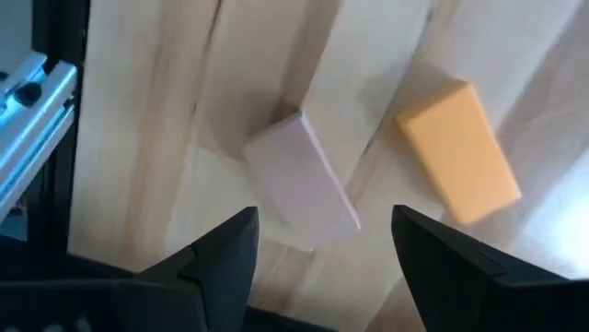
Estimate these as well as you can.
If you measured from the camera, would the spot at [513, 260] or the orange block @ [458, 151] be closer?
spot at [513, 260]
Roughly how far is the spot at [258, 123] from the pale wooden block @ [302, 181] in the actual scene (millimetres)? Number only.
35
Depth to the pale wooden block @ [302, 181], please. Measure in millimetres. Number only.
149
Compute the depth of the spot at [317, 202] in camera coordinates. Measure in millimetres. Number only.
153
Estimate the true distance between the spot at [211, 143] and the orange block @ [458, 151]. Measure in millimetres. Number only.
114
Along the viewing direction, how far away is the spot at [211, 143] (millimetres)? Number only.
145
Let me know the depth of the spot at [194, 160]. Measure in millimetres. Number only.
149
